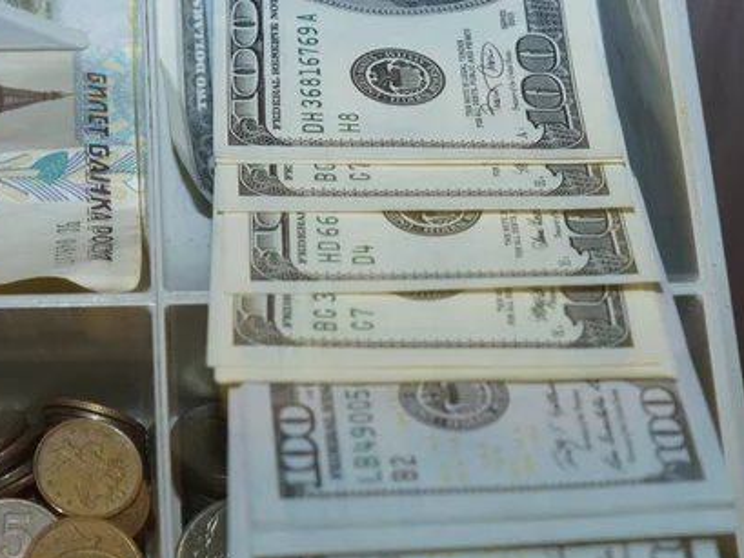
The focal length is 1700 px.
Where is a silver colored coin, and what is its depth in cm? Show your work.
Location: (122, 426)
Edges: (42, 409), (148, 435)
Size in pixels = sqrt((148 - 42)^2 + (435 - 409)^2) = 109 px
Physical size ≈ 1.8 cm
Distance = focal length * physical size / size in pixels = 1700 * 1.8 / 109 = 28.1 cm
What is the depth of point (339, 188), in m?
0.267
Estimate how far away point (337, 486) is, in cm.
23.9
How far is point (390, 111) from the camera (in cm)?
27.6
